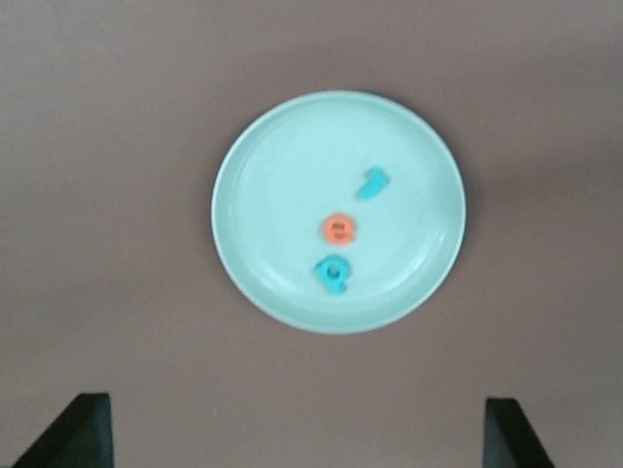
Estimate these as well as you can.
Input: What left-right shift would put the TCP in line with the pale mint-green plate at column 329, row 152 in centimetres?
Output: 0.1 centimetres to the right.
Input: Tool tip moves 60 centimetres along its heading. Still short of the pale mint-green plate afterwards?
[a] Yes
[b] No
Output: [b] No
Input: Where is the pale mint-green plate vertically relative to where my hand is pointing, in the wrist camera image?
[a] 4.1 centimetres down
[b] 4.1 centimetres up
Output: [b] 4.1 centimetres up
